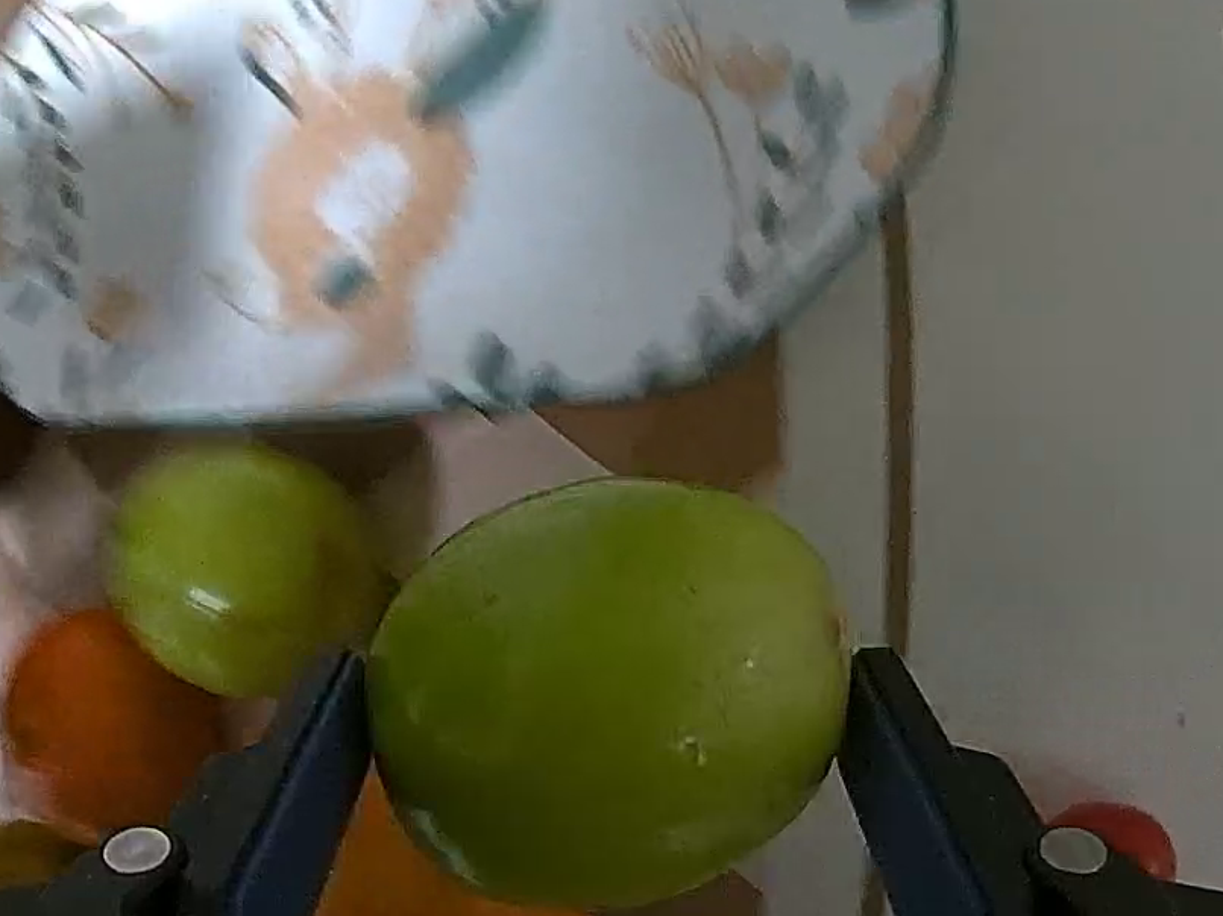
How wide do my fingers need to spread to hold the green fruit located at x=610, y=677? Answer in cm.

5.4 cm or so.

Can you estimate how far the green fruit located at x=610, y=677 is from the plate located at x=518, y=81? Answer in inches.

It comes to 5.5 in.

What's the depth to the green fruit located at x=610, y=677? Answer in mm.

90 mm from the camera.

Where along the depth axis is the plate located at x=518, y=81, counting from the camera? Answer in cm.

I'd estimate 18.9 cm.

